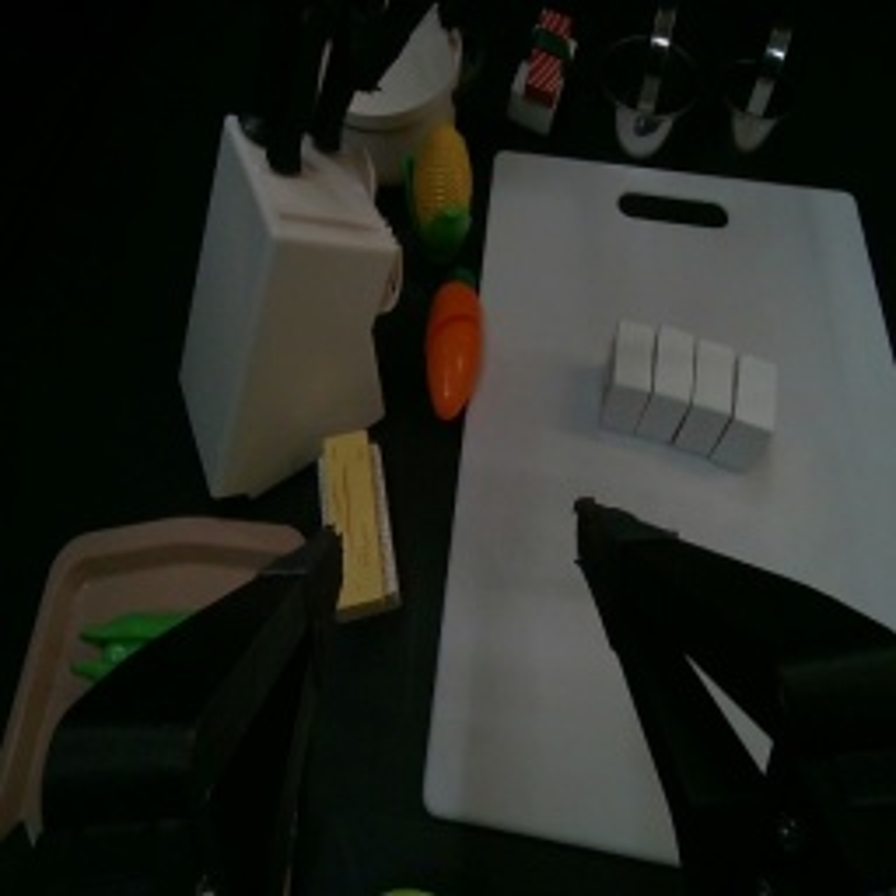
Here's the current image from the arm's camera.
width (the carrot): 3 cm.
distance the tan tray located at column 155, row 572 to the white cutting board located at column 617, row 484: 26 cm.
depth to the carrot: 33 cm.
